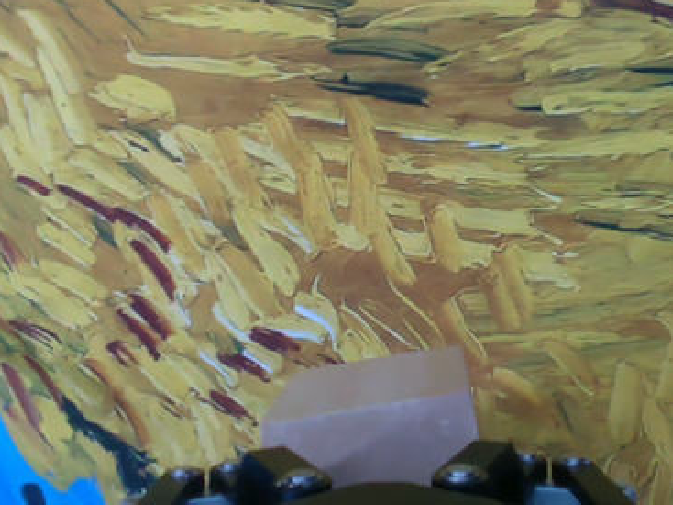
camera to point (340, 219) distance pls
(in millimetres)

389

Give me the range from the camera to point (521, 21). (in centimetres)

36.2

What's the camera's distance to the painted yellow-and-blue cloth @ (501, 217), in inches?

14.9

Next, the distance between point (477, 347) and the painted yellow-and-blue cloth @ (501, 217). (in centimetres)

6.3

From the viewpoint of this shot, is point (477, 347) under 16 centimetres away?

no

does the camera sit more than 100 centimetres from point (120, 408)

no

